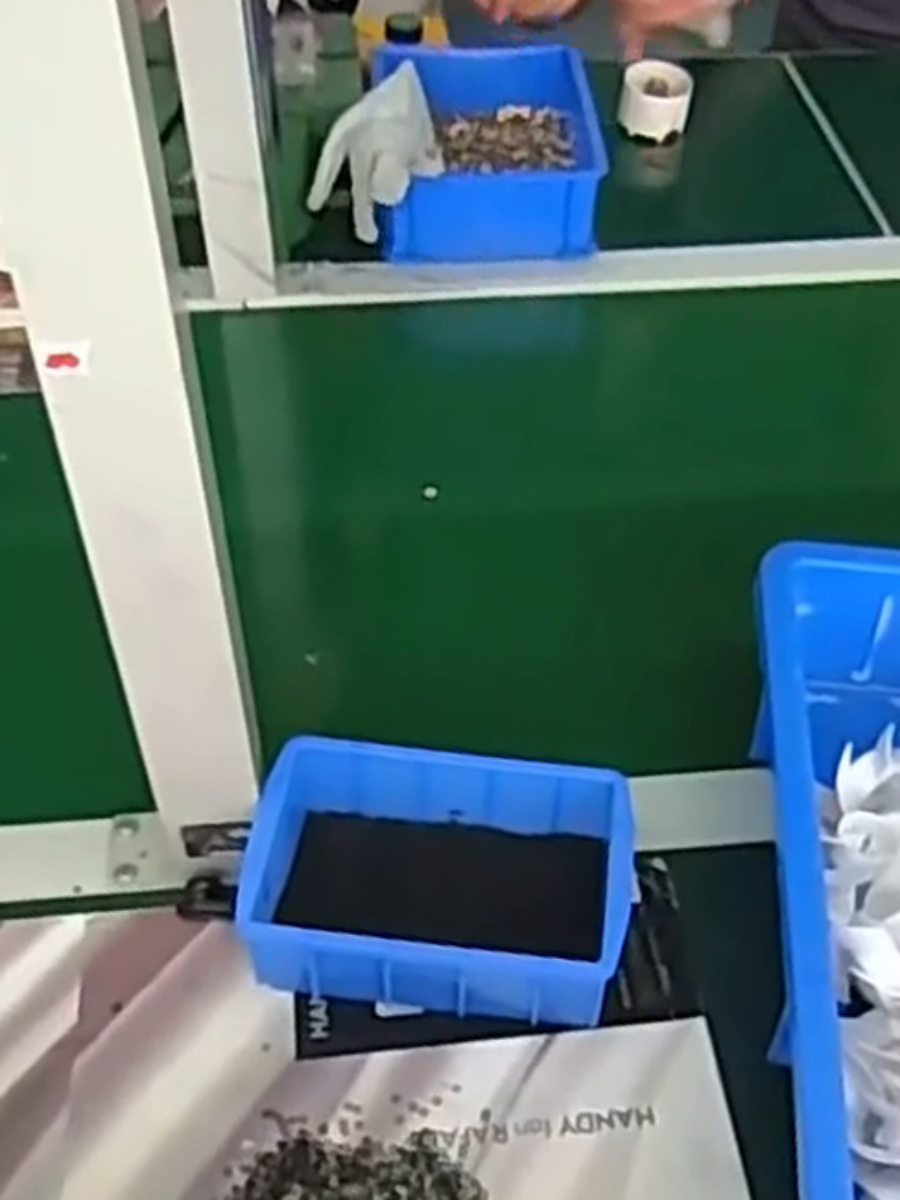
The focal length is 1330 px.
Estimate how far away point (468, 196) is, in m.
0.89
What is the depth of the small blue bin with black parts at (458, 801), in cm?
53.2
